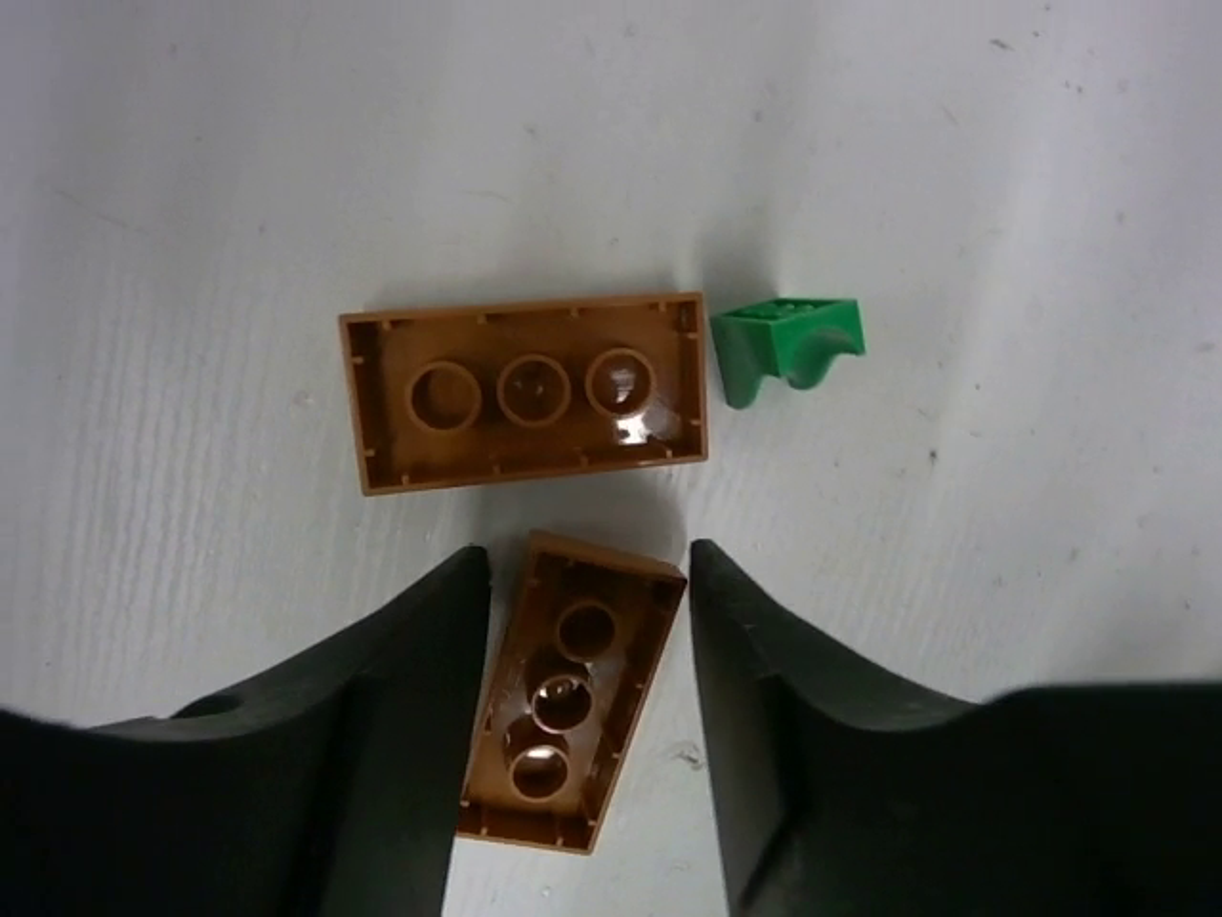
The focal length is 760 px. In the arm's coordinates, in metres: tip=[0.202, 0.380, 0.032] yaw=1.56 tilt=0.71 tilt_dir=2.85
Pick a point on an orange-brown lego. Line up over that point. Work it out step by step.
Orange-brown lego: at (575, 386)
Going straight down, the gripper lands at: (588, 561)
Gap right in the picture ≈ -0.002 m
Gap up in the picture ≈ 0.035 m
Picture right, in the arm's axes = (cos(yaw), sin(yaw)) = (cos(1.56), sin(1.56)) = (0.011, 1.000)
Picture up, in the arm's axes = (-sin(yaw), cos(yaw)) = (-1.000, 0.011)
Move = gap right * picture right + gap up * picture up = -0.002 * (0.011, 1.000) + 0.035 * (-1.000, 0.011) = (-0.035, -0.002) m
Goal = tip + move = (0.202, 0.380) + (-0.035, -0.002) = (0.167, 0.378) m
Distance to move = sqrt((-0.035)^2 + (-0.002)^2) = 0.035 m
Lined up before the move (within 0.02 m)? 0.035 >= 0.02, so no
